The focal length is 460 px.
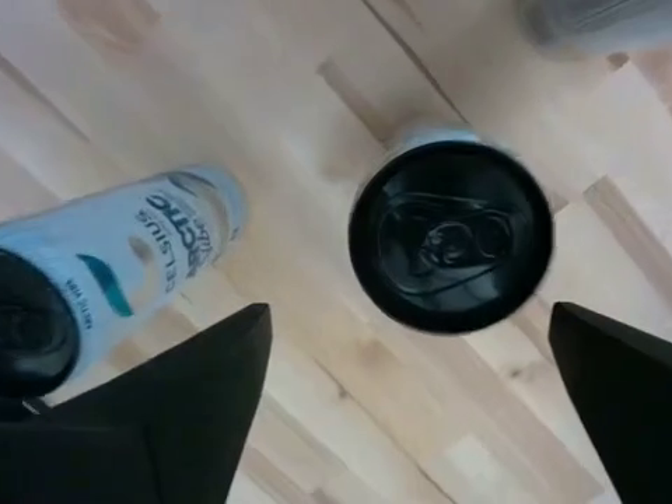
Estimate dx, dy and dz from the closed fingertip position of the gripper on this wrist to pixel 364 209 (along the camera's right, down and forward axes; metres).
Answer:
(-0.013, -0.029, 0.013)

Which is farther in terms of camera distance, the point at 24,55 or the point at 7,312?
the point at 24,55

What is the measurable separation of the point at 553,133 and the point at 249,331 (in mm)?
224

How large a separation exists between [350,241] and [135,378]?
0.216 ft

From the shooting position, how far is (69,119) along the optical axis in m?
0.29

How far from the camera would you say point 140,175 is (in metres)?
0.29

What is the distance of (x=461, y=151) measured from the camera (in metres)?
0.11

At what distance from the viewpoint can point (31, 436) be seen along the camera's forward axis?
44 mm

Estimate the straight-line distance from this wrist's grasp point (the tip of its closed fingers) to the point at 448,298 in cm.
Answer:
2.1

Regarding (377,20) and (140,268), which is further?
(377,20)

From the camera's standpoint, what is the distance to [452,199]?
0.12m

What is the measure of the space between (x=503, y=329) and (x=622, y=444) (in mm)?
220

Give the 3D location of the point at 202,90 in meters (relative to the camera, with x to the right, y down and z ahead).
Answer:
(-0.077, -0.094, 0.270)

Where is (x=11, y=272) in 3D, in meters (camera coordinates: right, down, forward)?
(-0.096, 0.006, 0.144)

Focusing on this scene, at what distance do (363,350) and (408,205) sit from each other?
0.679 feet

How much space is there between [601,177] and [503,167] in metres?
0.18

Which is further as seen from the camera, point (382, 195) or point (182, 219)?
point (182, 219)

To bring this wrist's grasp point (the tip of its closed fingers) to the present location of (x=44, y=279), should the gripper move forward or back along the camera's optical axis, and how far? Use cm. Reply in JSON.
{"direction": "forward", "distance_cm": 3.5}

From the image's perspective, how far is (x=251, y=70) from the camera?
26.3 cm

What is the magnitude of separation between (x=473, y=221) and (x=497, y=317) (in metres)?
0.03

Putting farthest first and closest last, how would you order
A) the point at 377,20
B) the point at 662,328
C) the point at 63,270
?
1. the point at 662,328
2. the point at 377,20
3. the point at 63,270

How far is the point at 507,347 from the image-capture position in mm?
294

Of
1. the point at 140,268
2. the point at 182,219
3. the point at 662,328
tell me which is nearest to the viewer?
the point at 140,268

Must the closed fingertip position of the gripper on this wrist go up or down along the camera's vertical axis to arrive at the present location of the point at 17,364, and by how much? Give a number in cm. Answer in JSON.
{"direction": "down", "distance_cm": 1.9}

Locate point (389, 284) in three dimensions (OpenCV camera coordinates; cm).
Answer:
(1.5, 0.9, 12.6)

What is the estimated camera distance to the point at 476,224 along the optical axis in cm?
11.8

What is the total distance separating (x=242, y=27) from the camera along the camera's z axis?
256mm
